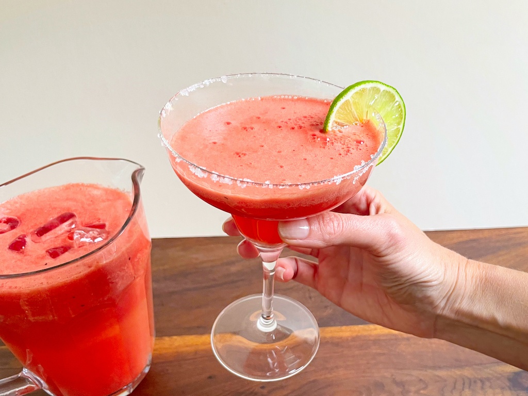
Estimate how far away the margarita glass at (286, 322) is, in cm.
26.9
